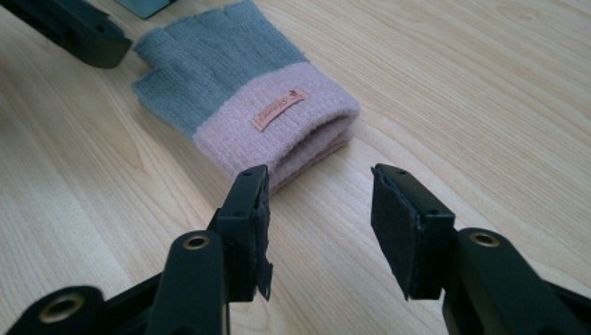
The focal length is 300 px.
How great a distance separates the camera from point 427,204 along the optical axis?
74 millimetres

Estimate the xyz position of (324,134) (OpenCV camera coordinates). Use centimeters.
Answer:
(1.6, -1.8, 16.8)

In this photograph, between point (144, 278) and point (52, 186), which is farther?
point (52, 186)

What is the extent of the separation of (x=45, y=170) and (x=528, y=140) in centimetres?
30.6

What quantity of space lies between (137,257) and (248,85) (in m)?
0.11

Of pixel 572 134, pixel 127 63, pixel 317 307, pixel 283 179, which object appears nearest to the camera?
pixel 317 307

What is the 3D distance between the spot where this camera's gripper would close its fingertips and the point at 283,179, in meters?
0.06

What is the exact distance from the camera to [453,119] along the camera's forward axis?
0.20m

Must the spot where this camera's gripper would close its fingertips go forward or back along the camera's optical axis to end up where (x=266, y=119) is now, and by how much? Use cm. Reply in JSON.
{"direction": "forward", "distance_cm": 4.0}

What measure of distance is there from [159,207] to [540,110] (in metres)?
0.25

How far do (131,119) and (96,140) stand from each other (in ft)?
0.08

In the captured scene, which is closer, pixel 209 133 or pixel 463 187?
pixel 209 133

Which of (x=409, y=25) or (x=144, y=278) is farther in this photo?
(x=409, y=25)

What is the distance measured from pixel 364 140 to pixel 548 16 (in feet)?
0.66

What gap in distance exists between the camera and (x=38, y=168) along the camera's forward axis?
0.19 m

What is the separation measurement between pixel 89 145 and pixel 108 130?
0.047 feet

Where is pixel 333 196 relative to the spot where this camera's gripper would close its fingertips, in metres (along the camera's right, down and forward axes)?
(0.014, 0.010, 0.064)

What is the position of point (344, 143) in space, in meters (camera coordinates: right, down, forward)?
(0.032, -0.015, 0.192)

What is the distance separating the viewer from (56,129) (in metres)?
0.20

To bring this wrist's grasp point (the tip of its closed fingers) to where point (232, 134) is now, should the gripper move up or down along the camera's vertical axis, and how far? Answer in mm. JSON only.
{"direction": "up", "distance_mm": 23}

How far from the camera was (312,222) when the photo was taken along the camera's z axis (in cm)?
16.9

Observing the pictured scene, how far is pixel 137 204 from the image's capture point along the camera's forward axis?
17.4cm

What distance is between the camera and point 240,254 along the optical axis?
7.2cm

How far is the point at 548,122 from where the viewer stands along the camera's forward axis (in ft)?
0.66

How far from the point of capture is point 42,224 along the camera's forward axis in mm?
170

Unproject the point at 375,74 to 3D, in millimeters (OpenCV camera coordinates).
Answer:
(58, -67, 219)

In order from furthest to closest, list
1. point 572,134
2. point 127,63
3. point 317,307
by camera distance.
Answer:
point 127,63 → point 572,134 → point 317,307
